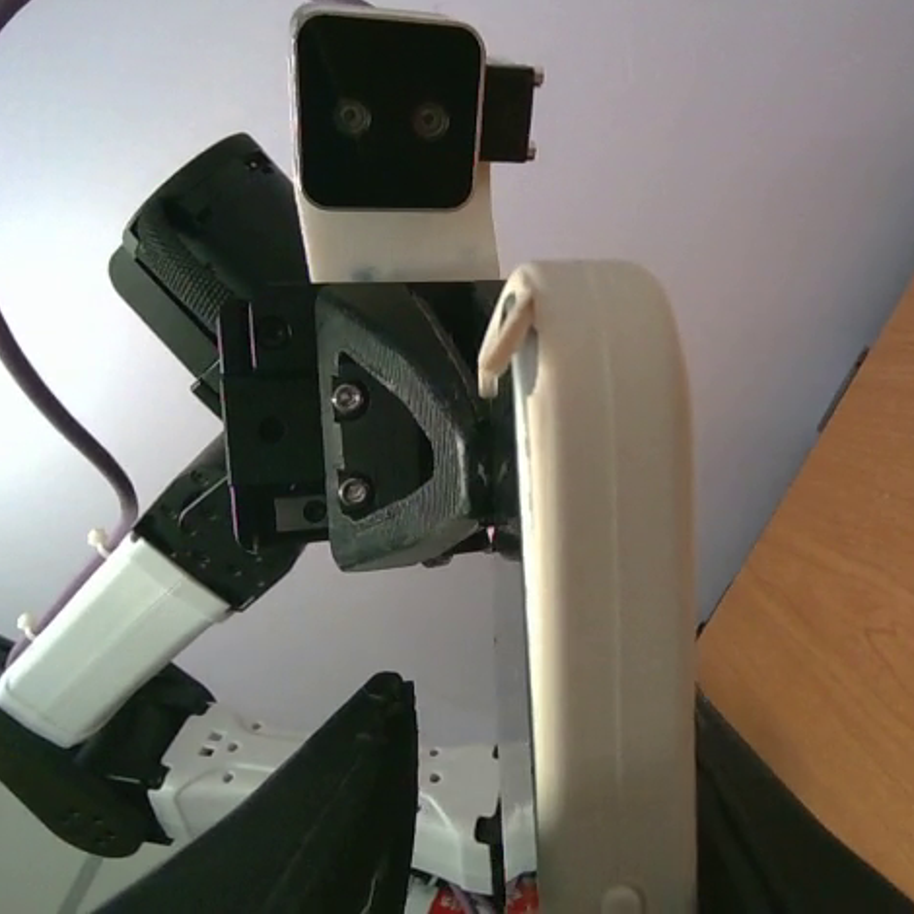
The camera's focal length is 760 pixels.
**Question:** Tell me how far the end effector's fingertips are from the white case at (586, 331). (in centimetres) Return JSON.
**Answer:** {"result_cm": 5.4}

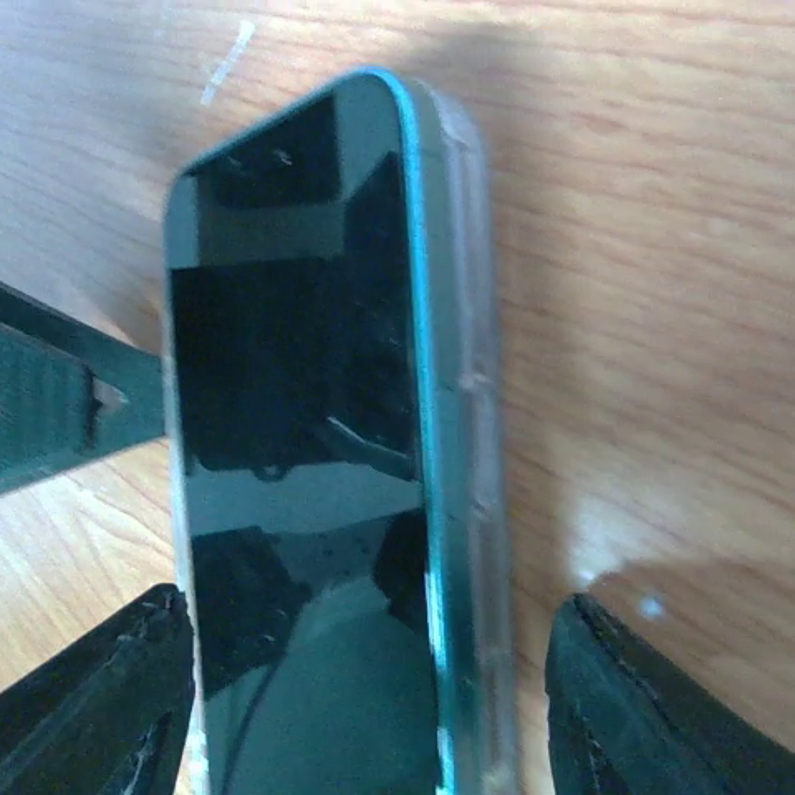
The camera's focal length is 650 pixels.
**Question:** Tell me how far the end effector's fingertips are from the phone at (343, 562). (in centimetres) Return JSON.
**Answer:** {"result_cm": 0.9}

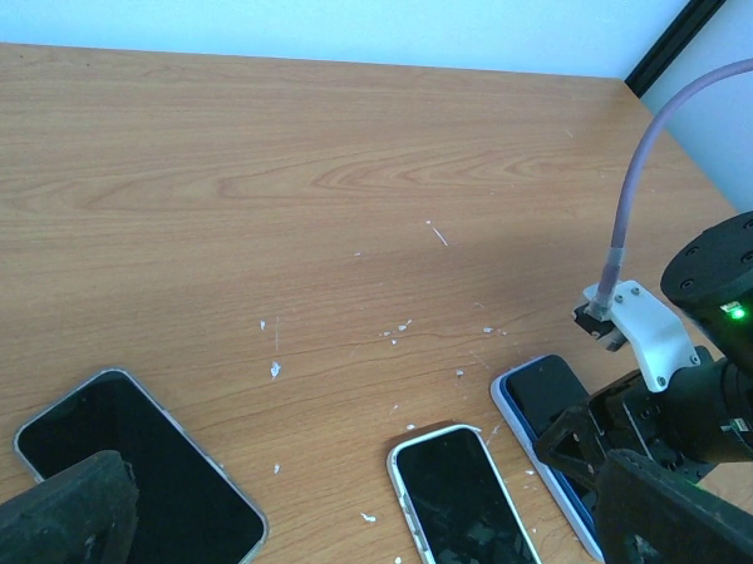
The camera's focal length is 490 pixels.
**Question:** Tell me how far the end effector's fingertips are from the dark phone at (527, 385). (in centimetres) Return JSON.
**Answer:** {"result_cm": 33.5}

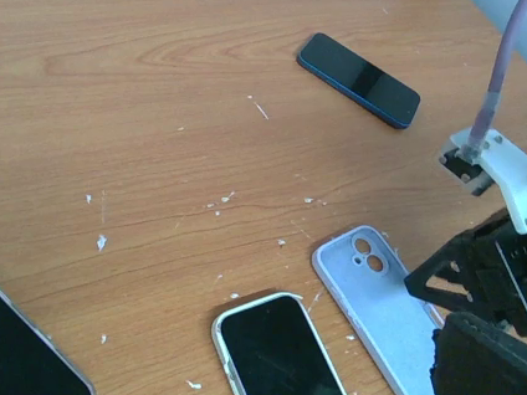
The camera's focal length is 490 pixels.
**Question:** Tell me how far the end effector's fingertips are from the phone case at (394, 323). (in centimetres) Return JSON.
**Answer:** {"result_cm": 35.4}

